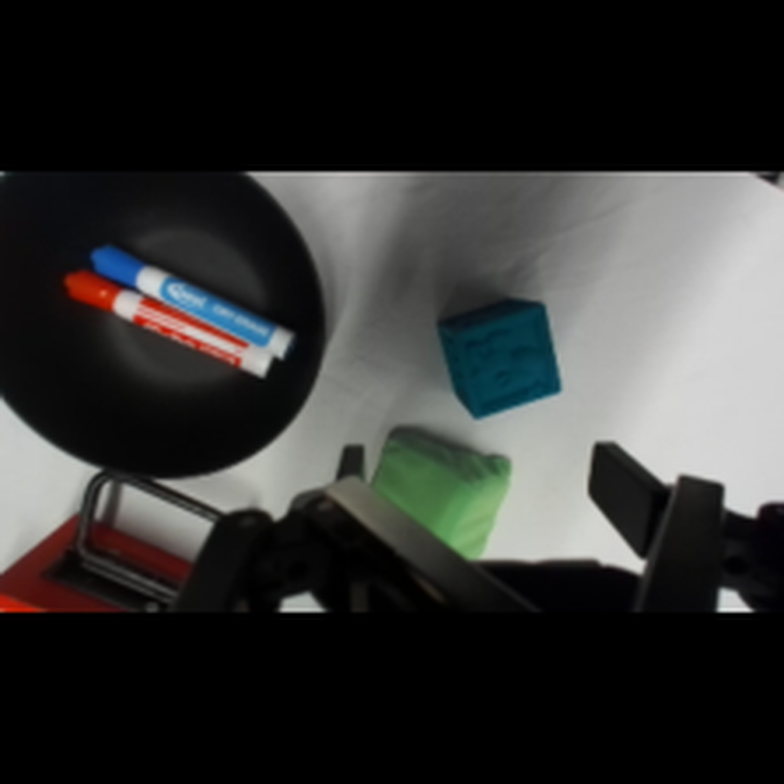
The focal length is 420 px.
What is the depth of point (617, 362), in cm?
30.7
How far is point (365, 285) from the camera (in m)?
0.279
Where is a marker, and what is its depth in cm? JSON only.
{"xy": [85, 288], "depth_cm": 24.4}
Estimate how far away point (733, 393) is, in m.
0.321
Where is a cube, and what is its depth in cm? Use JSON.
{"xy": [498, 358], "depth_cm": 25.1}
